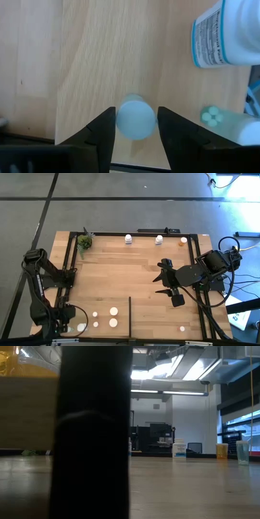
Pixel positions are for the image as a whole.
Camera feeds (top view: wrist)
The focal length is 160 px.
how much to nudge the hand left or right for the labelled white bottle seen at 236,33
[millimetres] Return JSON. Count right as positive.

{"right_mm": 59}

